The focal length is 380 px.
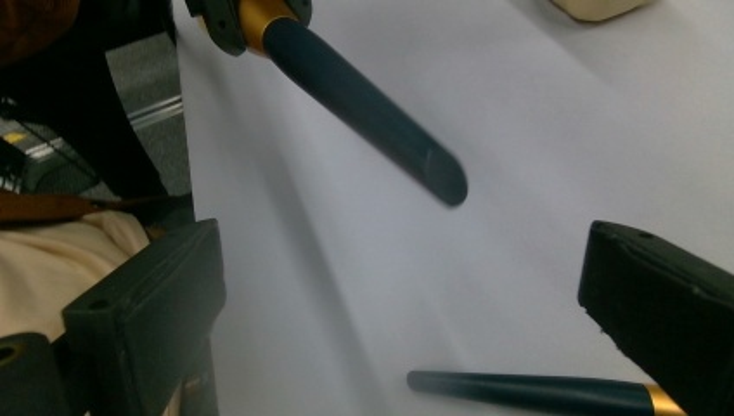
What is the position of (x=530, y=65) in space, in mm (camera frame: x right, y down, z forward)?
(121, -104, 275)

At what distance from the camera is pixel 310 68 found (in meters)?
0.113

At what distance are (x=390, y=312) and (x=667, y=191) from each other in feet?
0.563

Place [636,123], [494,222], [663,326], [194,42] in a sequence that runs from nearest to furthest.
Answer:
[663,326] → [494,222] → [636,123] → [194,42]

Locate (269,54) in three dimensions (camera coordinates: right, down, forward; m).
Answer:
(-0.034, -0.053, 0.131)

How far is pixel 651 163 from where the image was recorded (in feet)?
0.728

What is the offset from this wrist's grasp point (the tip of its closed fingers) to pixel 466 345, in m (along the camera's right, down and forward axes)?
(0.041, 0.062, 0.073)

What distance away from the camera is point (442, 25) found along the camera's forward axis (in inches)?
12.21

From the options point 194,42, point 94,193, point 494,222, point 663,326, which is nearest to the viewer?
point 663,326

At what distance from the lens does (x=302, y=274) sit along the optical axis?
0.709 feet

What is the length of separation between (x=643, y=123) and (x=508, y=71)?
0.093 meters

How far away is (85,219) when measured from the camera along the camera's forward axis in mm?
360

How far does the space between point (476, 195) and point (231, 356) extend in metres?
0.165

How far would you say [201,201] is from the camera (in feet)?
0.828

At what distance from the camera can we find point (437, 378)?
176 mm

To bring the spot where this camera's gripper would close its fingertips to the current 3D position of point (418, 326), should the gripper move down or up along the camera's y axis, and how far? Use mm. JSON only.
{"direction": "down", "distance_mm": 55}

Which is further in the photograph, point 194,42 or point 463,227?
point 194,42

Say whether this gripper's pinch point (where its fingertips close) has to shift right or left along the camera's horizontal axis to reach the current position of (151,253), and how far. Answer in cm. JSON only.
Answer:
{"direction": "left", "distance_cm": 5.0}

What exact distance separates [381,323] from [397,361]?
2.0 centimetres

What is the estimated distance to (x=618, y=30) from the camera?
28.1cm

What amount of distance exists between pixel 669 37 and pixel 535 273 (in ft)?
0.713

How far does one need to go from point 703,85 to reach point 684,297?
0.263m

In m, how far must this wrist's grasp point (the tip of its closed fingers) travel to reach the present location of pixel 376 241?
0.109

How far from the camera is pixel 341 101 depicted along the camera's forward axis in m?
0.114

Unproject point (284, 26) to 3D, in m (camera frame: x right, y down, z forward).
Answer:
(-0.027, -0.060, 0.125)

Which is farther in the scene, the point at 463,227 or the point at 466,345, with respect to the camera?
the point at 463,227

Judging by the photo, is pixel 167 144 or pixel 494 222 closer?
pixel 494 222
